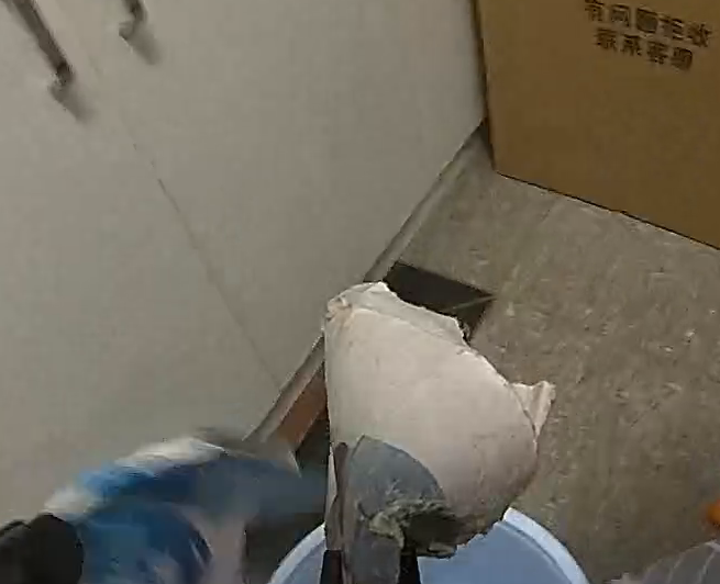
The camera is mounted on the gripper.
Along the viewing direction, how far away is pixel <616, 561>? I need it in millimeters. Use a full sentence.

Seen from the camera, pixel <616, 561> lies at a depth of 639 mm.

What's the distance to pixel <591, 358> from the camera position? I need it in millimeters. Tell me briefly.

The depth of pixel <591, 358> is 794 mm.

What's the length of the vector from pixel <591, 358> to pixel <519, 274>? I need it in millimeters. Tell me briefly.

From pixel <591, 358> to pixel <519, 274> it is 159 mm.

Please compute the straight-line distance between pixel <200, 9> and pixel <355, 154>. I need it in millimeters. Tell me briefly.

As the crow flies, pixel <200, 9> to pixel <355, 154> is 287 mm.

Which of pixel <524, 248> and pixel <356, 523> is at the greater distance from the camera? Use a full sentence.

Depth comparison of pixel <524, 248> and pixel <356, 523>: the farther is pixel <524, 248>.

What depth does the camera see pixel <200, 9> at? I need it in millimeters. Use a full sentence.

As far as I can tell, pixel <200, 9> is 485 mm from the camera.

